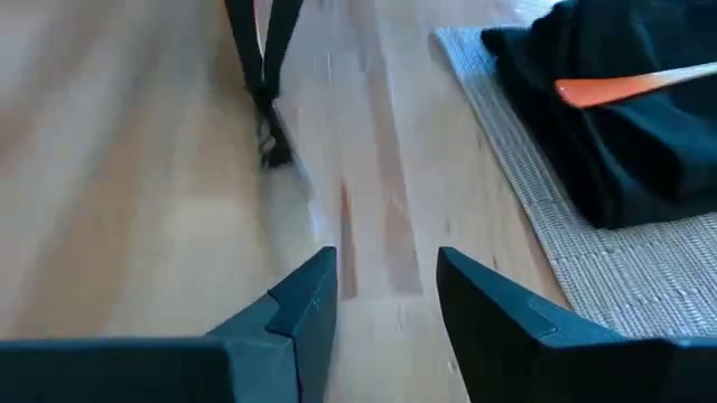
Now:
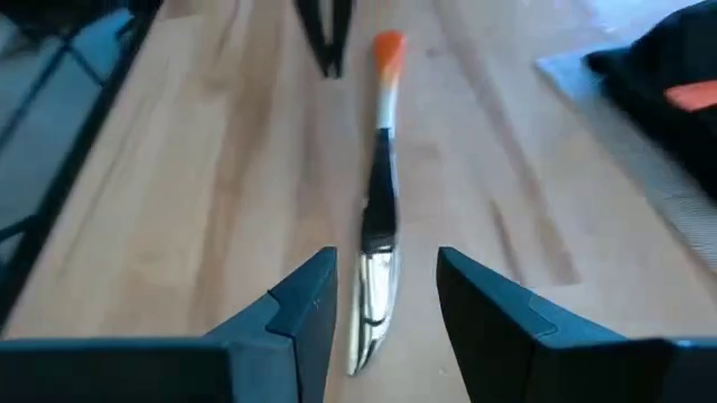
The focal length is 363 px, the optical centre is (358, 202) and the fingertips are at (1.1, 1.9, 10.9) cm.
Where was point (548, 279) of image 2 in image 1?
[388, 283]
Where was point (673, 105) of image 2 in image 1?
[561, 99]
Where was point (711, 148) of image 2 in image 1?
[586, 150]
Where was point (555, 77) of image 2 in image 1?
[447, 48]
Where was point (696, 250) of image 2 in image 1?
[552, 263]
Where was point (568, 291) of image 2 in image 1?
[410, 303]
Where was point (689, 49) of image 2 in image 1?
[584, 40]
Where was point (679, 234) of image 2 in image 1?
[539, 244]
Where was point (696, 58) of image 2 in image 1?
[590, 51]
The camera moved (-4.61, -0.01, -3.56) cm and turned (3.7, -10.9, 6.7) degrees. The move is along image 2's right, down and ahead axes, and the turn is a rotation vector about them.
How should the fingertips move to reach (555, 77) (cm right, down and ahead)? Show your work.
Match in image 1: (447, 48)
Lens distortion: small
Corrected for the turn = (447, 48) rotated by (-3.7, 10.9, -6.7) degrees = (503, 53)
Disparity in x = 503 - 555 = -52 px
Pixels from centre = 503 - 358 = 145 px
Depth = (focal length * move right - pixels from centre * move ahead) / disparity = (363 * (-4.61) - 145 * (-3.56)) / (-52) = (-1673.43 - (-516.2)) / (-52) = -1157.23 / (-52) = 22.3 cm
Right of the camera = (x - centre x) * depth / focal length = (555 - 358) * 22.3 / 363 = 12.1 cm
Down from the camera = (y - centre y) * depth / focal length = (77 - 202) * 22.3 / 363 = -7.7 cm
Offset = (right, down, depth) - fingertips = (12.1, -7.7, 22.3) - (1.1, 1.9, 10.9) = (11.0, -9.6, 11.4) cm
Would closing now pinch that exact spot? no
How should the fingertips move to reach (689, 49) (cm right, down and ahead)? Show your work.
Match in image 1: (584, 40)
Lens distortion: small
Corrected for the turn = (584, 40) rotated by (-3.7, 10.9, -6.7) degrees = (661, 14)
Disparity in y = 14 - 49 = -35 px
Pixels from centre = 14 - 202 = -188 px
Depth = (focal length * move down - pixels from centre * move ahead) / disparity = (363 * (-0.01) - (-188) * (-3.56)) / (-35) = (-3.63 - 669.28) / (-35) = -672.91 / (-35) = 19.2 cm
Right of the camera ~ 17.7 cm
Down from the camera ~ -8.2 cm
Offset = (right, down, depth) - fingertips = (17.7, -8.2, 19.2) - (1.1, 1.9, 10.9) = (16.6, -10.1, 8.3) cm
Would closing now pinch that exact spot? no
